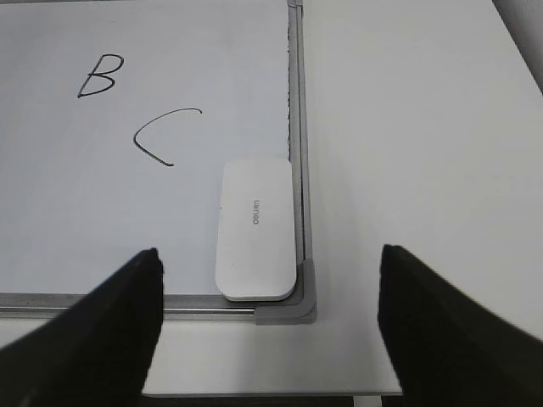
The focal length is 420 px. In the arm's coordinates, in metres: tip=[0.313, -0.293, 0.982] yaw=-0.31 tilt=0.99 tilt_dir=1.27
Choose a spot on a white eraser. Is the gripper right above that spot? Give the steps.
White eraser: pixel (255, 230)
Spot straight below the gripper: (268, 382)
Error right in the picture ≈ -0.009 m
Error up in the picture ≈ 0.108 m
Picture right, in the arm's axes = (cos(yaw), sin(yaw)) = (cos(-0.31), sin(-0.31)) = (0.952, -0.305)
Picture up, in the arm's axes = (-sin(yaw), cos(yaw)) = (0.305, 0.952)
Move = error right × picture right + error up × picture up = -0.009 × (0.952, -0.305) + 0.108 × (0.305, 0.952) = (0.024, 0.106) m
New position = tip + move = (0.313, -0.293) + (0.024, 0.106) = (0.337, -0.187) m
Distance to move = √(0.024² + 0.106²) = 0.109 m
Lined up (within 0.02 m)? 0.109 ≥ 0.02, so no
